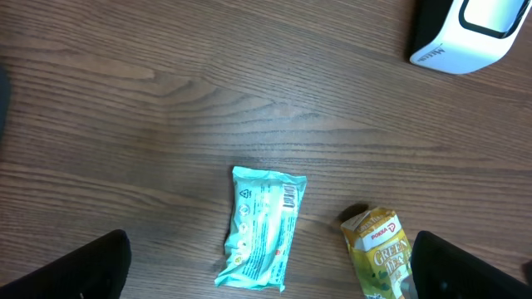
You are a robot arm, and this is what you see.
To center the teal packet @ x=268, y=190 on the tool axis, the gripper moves 0.2 centimetres right and 9.2 centimetres down.
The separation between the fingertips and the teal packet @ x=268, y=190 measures 19.2 centimetres.
